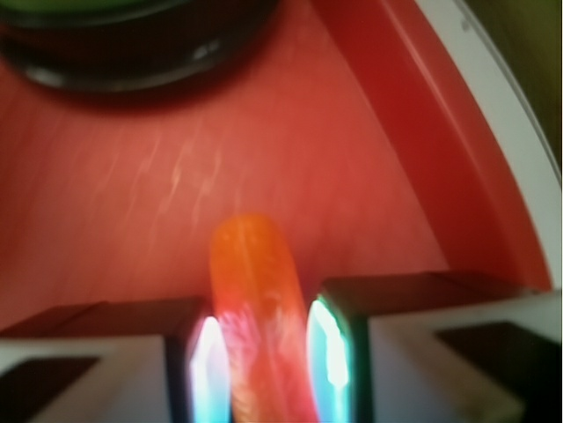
**Question:** Tell me the distance from the viewpoint to point x=335, y=185.
**Answer:** Roughly 88 mm from the viewpoint.

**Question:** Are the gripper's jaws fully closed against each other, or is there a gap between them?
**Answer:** There is a gap between them.

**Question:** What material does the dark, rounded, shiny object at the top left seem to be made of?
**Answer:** It seems to be made of glossy plastic, though the blur makes it hard to be sure.

**Question:** Point x=362, y=141 is how far from the red tray floor seen at x=133, y=203?
**Answer:** Around 71 mm.

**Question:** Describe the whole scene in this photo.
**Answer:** A blurry close-up looks down on a red surface with a raised red edge and a pale rim on the right. Two dark gripper jaws reach in from the bottom, with a rounded orange object between them. At the top left is part of a dark, shiny, rounded object with some green above it.

